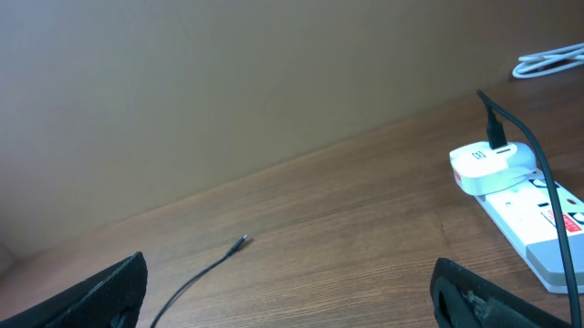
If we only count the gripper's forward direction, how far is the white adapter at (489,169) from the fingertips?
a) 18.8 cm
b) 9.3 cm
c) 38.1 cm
a
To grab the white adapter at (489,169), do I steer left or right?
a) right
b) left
a
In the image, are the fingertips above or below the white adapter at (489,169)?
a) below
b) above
a
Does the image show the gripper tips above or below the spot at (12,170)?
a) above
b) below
b
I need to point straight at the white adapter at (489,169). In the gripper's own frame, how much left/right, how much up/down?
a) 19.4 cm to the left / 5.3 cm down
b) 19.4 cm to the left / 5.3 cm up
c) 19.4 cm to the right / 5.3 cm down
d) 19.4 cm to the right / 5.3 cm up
c
